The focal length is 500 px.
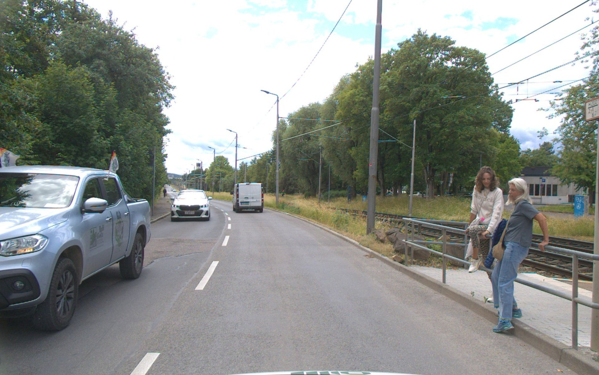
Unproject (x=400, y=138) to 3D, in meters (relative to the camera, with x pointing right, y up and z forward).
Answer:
(9.66, 4.37, 50.88)

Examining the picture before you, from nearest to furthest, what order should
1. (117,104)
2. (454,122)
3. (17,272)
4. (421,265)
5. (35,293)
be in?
1. (17,272)
2. (35,293)
3. (421,265)
4. (117,104)
5. (454,122)

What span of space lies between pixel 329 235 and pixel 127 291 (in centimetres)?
968

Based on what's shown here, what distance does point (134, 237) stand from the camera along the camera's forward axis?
8.27 metres

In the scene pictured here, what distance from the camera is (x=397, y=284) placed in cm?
831

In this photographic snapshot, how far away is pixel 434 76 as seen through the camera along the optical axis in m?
48.8

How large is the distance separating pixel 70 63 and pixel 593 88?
26.2 m

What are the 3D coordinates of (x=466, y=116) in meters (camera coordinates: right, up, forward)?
(13.88, 5.57, 43.22)

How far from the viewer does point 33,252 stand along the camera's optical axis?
5.30 metres

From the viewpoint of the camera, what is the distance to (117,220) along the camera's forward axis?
7.36m

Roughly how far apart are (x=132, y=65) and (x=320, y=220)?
41.5 feet

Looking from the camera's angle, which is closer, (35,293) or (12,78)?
(35,293)

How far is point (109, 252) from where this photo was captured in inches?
275

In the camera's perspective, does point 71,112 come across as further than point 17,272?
Yes

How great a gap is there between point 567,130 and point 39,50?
2611 cm

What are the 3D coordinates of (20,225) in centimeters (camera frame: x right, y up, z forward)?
(-304, -42, 539)

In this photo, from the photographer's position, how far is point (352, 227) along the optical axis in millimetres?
17706

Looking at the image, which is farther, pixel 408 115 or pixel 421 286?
pixel 408 115

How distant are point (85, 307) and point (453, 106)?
144 ft

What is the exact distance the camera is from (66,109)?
20.6 meters

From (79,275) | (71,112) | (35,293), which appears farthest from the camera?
(71,112)

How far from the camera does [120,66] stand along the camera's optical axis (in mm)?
24900

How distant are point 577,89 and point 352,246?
18632 millimetres
